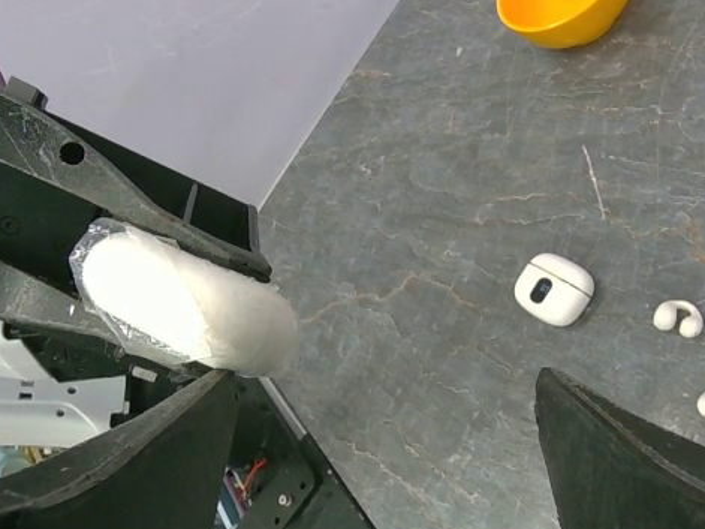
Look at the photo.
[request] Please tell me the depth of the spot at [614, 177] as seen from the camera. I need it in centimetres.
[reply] I'd estimate 41.8 cm.
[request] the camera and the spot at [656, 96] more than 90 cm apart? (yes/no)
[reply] No
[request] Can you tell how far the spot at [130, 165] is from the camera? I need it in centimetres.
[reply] Maybe 22.0 cm.
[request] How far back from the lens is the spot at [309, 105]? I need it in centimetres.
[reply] Estimated at 78.7 cm.
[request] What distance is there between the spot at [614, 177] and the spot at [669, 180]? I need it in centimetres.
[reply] roughly 4.0 cm
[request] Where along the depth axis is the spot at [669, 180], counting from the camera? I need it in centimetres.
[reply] Maybe 38.9 cm.
